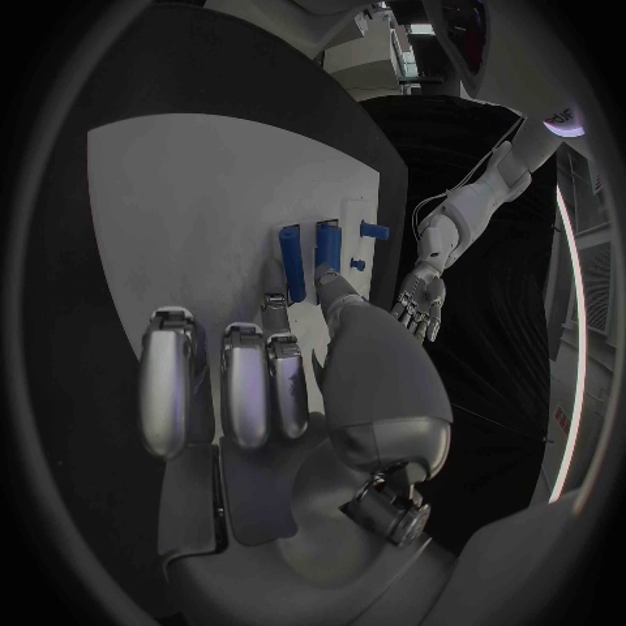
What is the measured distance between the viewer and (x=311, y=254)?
15.7cm

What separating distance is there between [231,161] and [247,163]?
0.013m

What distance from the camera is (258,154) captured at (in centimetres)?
10.6

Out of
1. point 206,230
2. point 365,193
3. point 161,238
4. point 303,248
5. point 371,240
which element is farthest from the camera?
point 371,240

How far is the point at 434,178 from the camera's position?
0.861m

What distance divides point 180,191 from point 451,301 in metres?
1.072

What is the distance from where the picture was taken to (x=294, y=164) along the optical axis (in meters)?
0.133

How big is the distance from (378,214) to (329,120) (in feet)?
0.736

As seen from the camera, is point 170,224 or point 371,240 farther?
point 371,240

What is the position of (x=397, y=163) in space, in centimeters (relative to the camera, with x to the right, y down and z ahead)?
(25.8, -34.9, 40.6)

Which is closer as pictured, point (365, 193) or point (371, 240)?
point (365, 193)

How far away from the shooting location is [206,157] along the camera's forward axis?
0.257ft

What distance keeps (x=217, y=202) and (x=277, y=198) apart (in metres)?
0.052

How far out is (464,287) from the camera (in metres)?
0.723

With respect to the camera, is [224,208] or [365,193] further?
[365,193]

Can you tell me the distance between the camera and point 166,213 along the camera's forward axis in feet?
0.228

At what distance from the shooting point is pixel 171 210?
0.234 ft

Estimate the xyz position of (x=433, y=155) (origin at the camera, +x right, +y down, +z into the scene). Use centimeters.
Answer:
(87.8, -88.3, 85.9)

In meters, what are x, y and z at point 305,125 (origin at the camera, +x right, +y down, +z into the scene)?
(-0.003, -0.144, 0.133)

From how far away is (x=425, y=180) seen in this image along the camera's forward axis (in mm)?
893

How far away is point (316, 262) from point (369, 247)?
202 millimetres

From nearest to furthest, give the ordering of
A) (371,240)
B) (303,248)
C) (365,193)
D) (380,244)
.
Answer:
(303,248) < (365,193) < (371,240) < (380,244)

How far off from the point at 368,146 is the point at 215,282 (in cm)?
30.3
